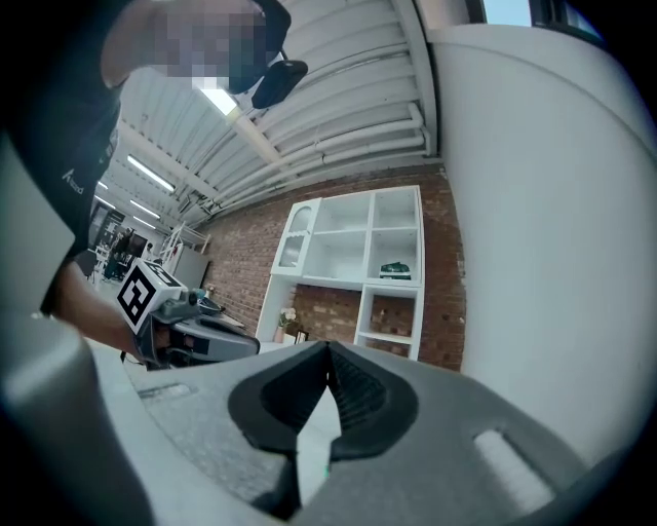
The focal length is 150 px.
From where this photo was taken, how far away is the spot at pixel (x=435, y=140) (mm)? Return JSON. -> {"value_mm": 1134}
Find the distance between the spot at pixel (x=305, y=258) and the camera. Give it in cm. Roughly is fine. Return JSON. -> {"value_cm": 105}
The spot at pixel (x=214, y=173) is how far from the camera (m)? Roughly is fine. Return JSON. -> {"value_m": 2.42}
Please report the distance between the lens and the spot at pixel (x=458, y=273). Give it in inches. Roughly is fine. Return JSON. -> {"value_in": 34}
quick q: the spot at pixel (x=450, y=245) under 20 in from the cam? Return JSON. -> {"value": false}
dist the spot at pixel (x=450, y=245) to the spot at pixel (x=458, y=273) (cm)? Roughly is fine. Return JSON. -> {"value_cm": 22}
